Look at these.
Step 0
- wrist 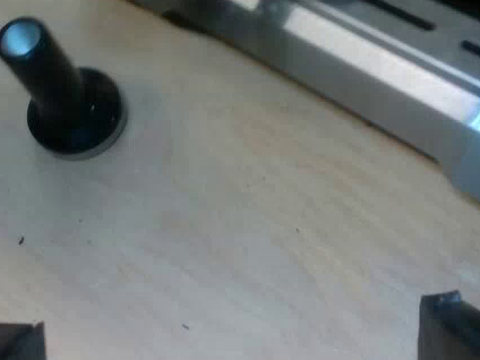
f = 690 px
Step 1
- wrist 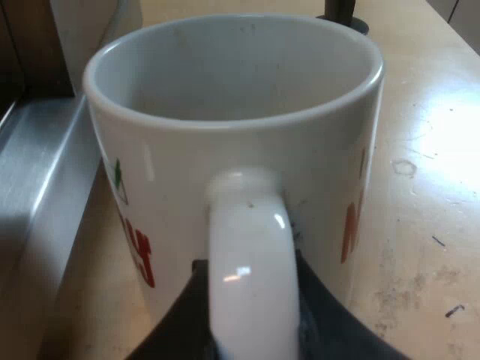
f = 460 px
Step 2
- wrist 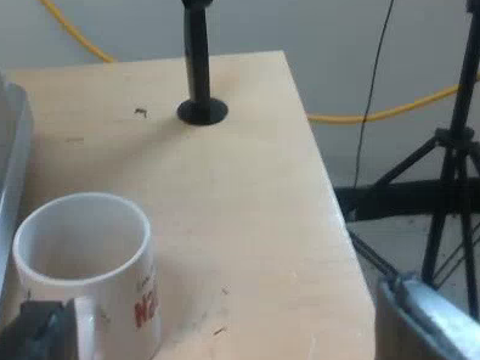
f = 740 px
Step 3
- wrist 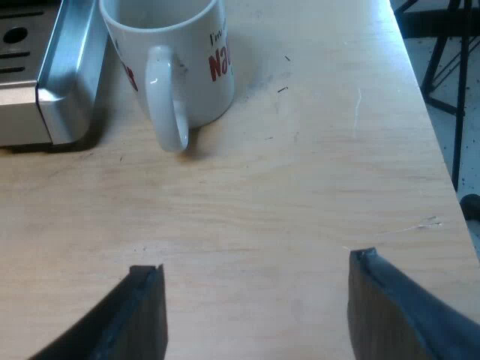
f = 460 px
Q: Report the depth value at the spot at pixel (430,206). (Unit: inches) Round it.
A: approximately 12 in
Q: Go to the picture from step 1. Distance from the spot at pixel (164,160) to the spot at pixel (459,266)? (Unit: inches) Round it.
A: approximately 6 in
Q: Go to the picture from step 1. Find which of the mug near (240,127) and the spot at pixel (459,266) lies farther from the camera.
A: the spot at pixel (459,266)
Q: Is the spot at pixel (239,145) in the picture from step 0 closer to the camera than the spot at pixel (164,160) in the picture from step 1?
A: no
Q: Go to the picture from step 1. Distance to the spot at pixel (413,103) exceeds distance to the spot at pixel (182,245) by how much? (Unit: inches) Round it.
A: approximately 7 in
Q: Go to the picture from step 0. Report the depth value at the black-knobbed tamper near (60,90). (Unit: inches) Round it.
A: approximately 13 in
